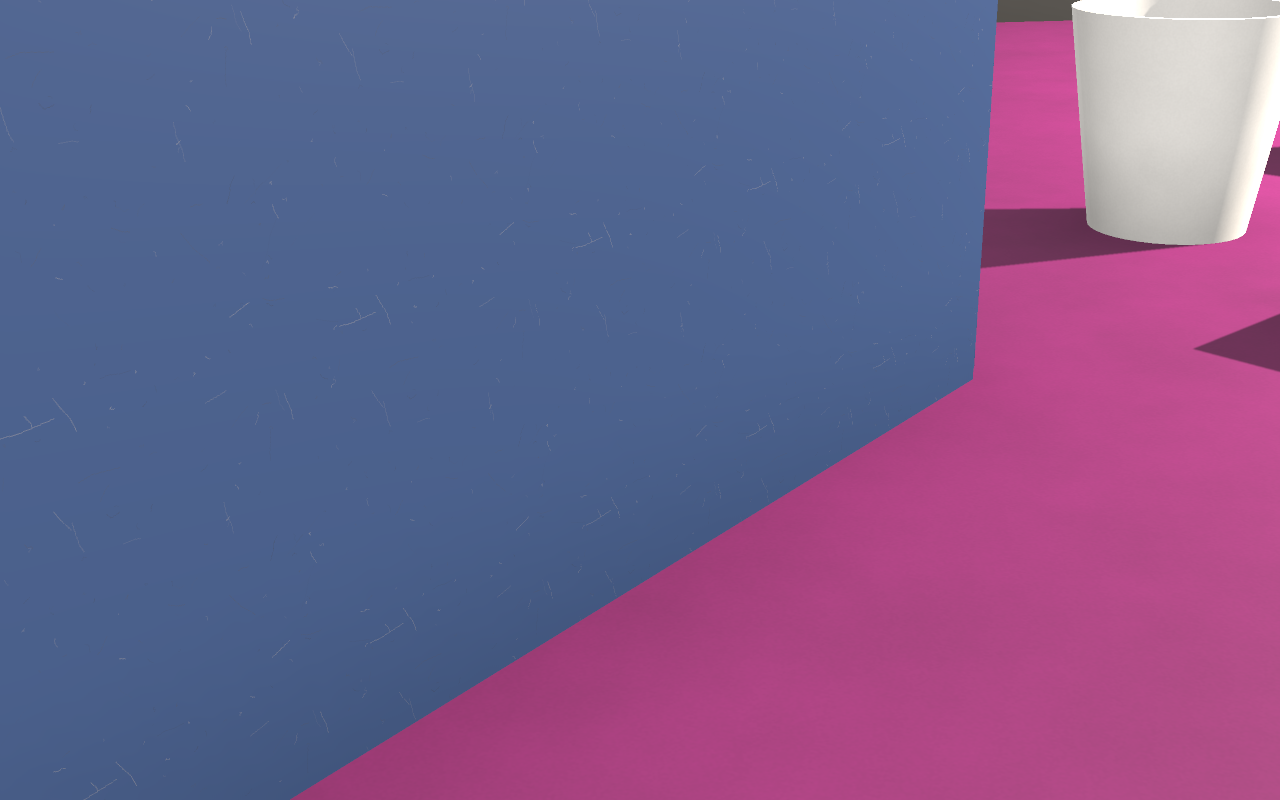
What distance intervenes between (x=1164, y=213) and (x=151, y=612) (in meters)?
0.40

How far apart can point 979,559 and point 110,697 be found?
16.9 centimetres

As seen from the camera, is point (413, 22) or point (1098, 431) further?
point (1098, 431)

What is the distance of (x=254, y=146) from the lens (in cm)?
19.4

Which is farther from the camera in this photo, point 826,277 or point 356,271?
point 826,277

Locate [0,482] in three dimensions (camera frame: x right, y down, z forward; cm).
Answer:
(-7.6, 1.0, 17.5)

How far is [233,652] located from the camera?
0.685 ft

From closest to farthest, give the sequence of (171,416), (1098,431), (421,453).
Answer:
(171,416) → (421,453) → (1098,431)

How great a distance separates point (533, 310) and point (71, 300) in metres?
0.08

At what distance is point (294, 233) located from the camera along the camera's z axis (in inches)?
7.94

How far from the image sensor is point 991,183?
0.60m

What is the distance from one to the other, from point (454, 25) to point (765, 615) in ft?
0.40

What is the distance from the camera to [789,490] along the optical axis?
324 millimetres

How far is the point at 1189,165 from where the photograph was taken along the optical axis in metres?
0.49

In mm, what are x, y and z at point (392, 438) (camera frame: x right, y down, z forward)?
(-38, 6, 225)

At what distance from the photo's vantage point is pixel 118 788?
0.20m

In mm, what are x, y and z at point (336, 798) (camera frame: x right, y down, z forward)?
(-46, 60, 224)

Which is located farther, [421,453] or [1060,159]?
[1060,159]

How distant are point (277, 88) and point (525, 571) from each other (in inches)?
3.87

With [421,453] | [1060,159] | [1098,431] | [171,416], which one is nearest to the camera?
[171,416]

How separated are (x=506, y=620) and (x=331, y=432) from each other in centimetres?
5.7

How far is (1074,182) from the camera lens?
1.960 ft

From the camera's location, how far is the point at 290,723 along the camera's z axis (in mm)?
220
